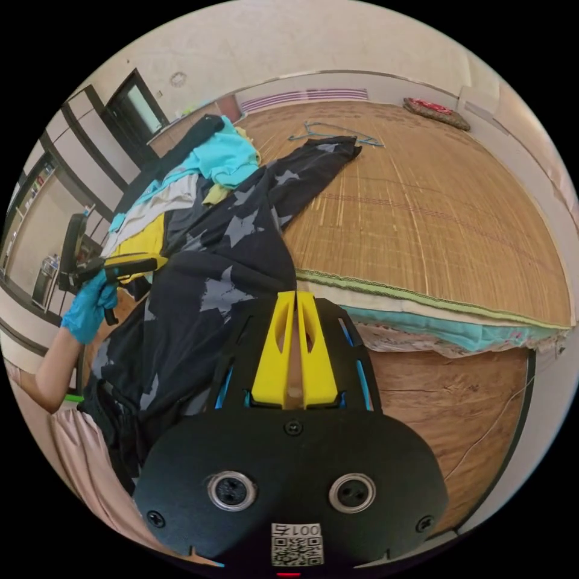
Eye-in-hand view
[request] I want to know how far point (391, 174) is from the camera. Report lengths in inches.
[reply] 12 inches
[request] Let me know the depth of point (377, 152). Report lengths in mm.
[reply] 355 millimetres
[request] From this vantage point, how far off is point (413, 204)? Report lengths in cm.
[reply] 25 centimetres
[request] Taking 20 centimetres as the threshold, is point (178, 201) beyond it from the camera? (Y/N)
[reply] Y
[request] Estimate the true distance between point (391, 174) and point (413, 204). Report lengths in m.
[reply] 0.12 metres
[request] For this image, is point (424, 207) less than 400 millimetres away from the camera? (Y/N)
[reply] Y
